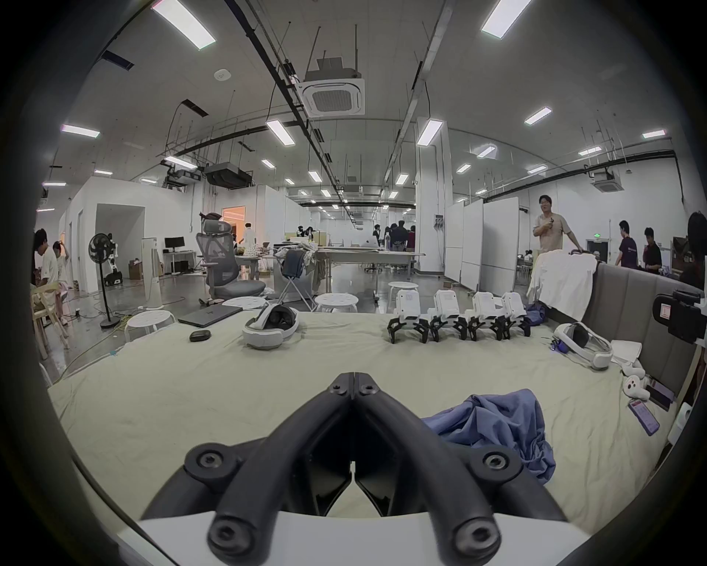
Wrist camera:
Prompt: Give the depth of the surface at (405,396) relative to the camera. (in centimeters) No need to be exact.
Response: 44 cm

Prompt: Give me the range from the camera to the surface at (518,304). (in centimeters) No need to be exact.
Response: 74 cm

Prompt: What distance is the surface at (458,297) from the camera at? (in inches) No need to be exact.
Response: 133 in

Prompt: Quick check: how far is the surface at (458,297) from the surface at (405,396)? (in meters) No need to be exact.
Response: 3.42 m

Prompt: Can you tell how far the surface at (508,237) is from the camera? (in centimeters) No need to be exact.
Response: 284 cm

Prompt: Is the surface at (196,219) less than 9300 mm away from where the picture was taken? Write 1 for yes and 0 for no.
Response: 1

